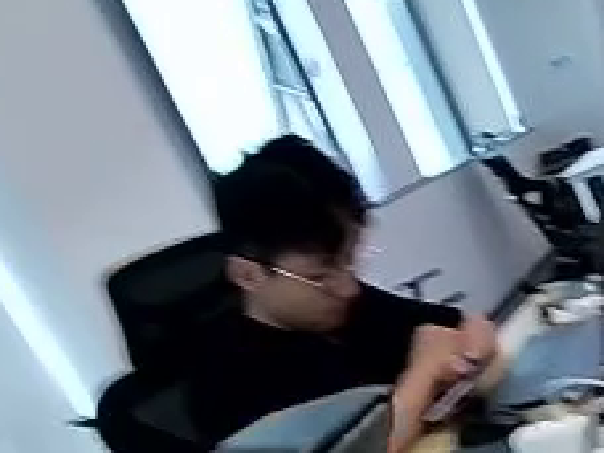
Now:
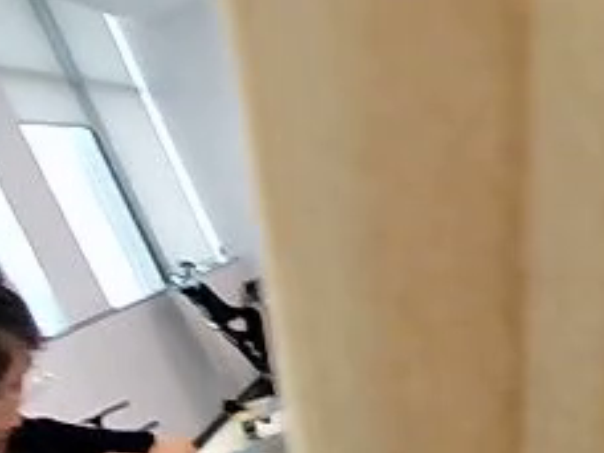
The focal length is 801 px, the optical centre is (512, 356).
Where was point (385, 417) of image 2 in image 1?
out of view
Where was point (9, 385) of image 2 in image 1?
[344, 257]
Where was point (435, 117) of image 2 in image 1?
out of view
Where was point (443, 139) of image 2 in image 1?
out of view
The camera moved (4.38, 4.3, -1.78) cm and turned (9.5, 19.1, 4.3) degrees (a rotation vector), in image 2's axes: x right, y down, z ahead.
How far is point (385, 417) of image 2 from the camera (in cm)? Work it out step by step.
Same point in image 1: out of view, so can't triangulate
Depth: about 5.1 cm
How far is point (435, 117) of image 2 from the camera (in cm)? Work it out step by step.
Same point in image 1: out of view, so can't triangulate
Depth: about 4.4 cm
